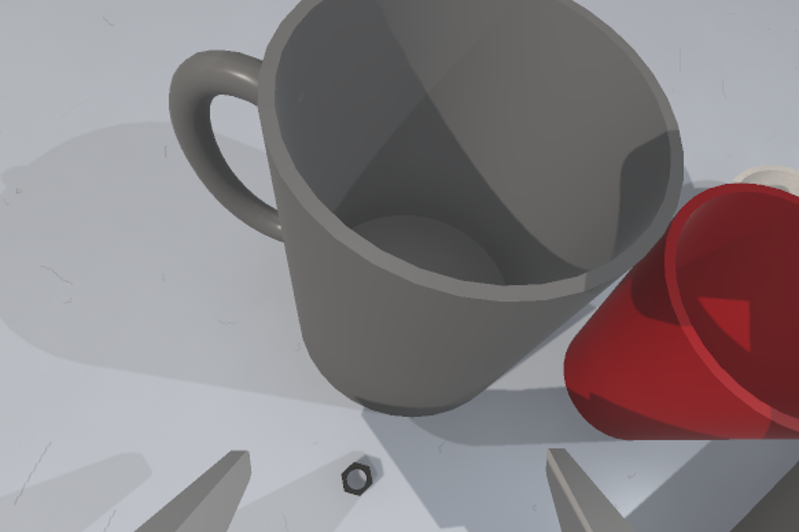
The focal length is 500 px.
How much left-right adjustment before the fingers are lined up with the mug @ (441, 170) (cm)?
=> From here, 1.2 centimetres to the right.
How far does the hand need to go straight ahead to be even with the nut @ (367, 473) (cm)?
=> About 3.4 centimetres, forward only.
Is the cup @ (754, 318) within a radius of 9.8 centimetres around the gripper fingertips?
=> No
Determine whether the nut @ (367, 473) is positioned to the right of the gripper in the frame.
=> No
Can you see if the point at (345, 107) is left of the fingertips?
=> Yes
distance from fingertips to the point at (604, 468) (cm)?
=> 9.8 centimetres away.
